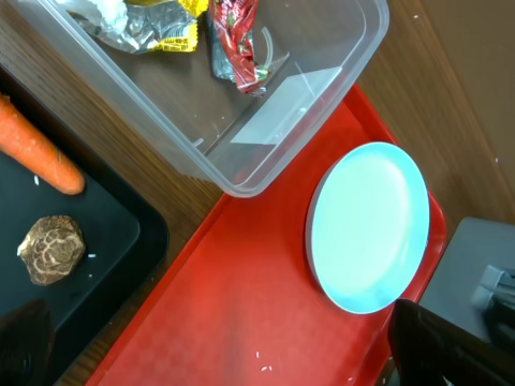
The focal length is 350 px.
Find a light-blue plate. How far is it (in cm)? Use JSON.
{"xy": [367, 219], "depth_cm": 39.3}
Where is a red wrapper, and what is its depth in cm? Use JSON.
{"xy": [238, 17], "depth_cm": 28.4}
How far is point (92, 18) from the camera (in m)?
0.201
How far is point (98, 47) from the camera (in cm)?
16.3
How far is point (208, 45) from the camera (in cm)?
28.8
